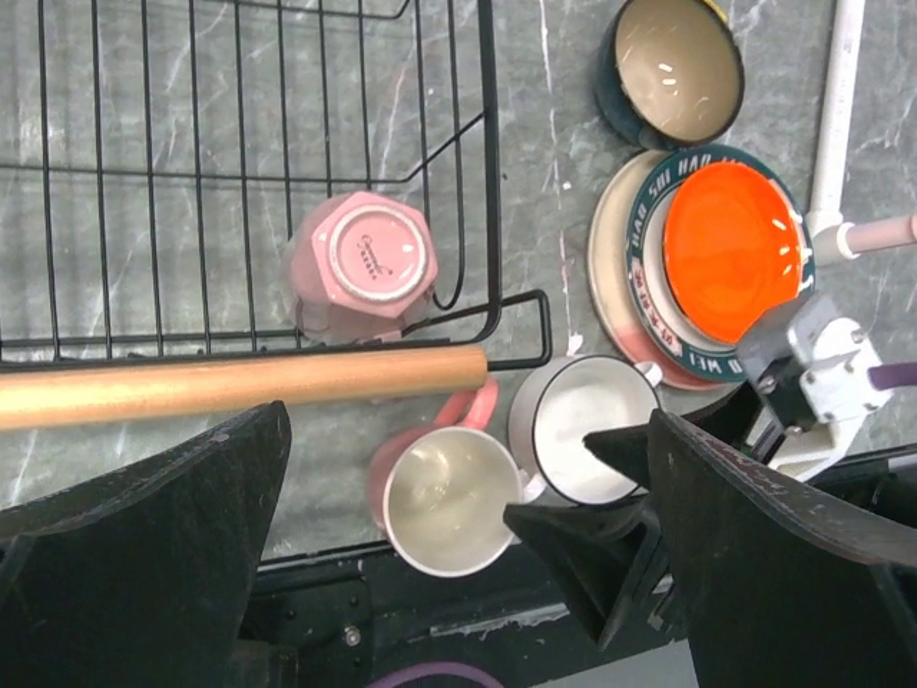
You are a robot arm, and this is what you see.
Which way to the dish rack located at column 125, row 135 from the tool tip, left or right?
Going by the photo, left.
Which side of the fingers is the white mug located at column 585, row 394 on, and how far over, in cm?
From here, 7.3 cm to the right.
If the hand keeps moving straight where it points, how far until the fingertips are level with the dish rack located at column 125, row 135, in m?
Around 0.261 m forward.
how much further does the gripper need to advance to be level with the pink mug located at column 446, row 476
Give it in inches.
Estimated 4.6 in.
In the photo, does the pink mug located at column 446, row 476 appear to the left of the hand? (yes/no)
Yes
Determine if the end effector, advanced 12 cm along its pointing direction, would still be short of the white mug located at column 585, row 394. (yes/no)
Yes
